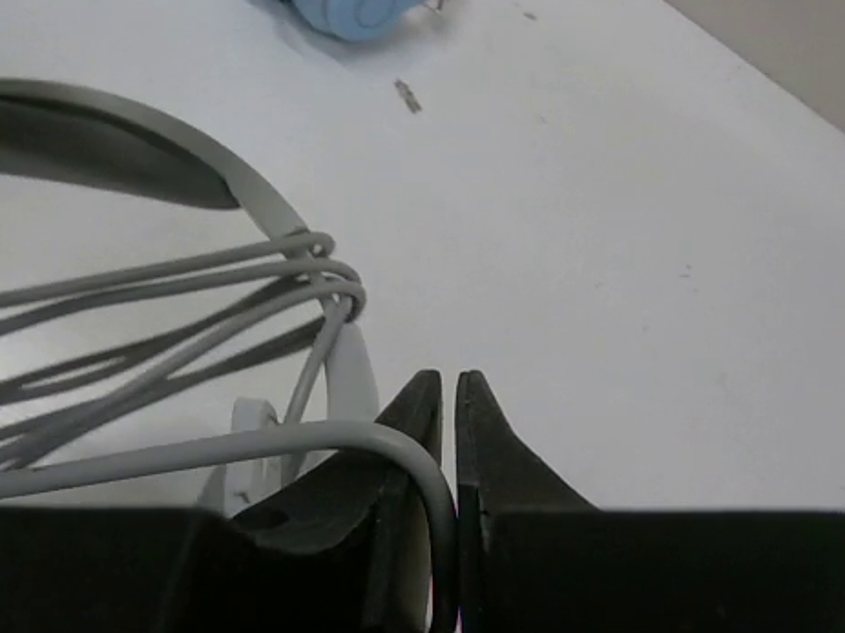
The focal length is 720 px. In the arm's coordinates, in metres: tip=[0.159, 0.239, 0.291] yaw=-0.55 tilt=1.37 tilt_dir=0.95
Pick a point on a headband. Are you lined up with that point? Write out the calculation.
Headband: at (152, 154)
Where the gripper would land if it went straight down: (314, 560)
Error right in the picture ≈ -0.076 m
Error up in the picture ≈ 0.073 m
Picture right, in the arm's axes = (cos(yaw), sin(yaw)) = (cos(-0.55), sin(-0.55)) = (0.853, -0.523)
Picture up, in the arm's axes = (-sin(yaw), cos(yaw)) = (0.523, 0.853)
Move = error right × picture right + error up × picture up = -0.076 × (0.853, -0.523) + 0.073 × (0.523, 0.853) = (-0.027, 0.102) m
New position = tip + move = (0.159, 0.239) + (-0.027, 0.102) = (0.132, 0.341) m
Distance to move = √((-0.027)² + 0.102²) = 0.106 m
Lined up (within 0.02 m)? 0.106 ≥ 0.02, so no
